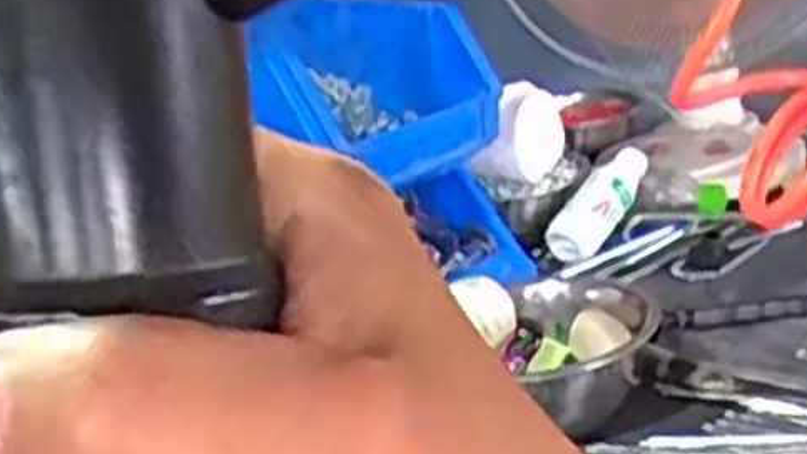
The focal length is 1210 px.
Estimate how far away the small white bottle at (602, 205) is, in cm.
126.7
